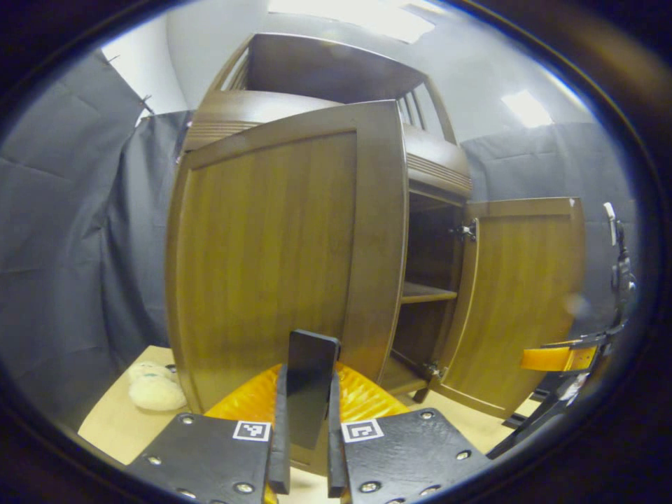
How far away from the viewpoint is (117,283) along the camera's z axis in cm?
60.1

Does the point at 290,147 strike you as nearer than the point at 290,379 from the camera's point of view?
No

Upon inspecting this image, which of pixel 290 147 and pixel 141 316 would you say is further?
pixel 141 316

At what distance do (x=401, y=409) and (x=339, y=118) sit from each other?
0.198 m

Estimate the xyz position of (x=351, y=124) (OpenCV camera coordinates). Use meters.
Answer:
(0.015, -0.099, 0.131)

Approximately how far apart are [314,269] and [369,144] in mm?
98

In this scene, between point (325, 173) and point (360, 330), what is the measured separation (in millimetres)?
114

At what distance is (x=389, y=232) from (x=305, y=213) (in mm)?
56

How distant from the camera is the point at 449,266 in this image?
0.443 meters

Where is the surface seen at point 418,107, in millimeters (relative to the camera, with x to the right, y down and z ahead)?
(267, -473, 494)

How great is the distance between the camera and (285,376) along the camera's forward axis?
0.349ft

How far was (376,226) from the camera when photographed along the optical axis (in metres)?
0.127

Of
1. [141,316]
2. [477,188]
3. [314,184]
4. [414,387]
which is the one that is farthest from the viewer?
[477,188]

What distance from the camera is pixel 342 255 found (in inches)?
5.35

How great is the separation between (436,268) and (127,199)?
1.160 meters

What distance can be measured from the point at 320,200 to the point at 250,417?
0.472 feet

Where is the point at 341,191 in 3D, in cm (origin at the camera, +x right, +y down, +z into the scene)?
(0.4, -4.3, 13.7)

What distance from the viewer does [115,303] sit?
23.25 inches

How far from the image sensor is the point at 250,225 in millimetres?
153

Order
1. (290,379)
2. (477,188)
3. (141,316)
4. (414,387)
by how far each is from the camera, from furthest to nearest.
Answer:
(477,188), (141,316), (414,387), (290,379)

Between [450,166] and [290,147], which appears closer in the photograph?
[290,147]

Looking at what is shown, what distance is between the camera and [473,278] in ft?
1.262

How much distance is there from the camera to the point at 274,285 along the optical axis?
148 mm
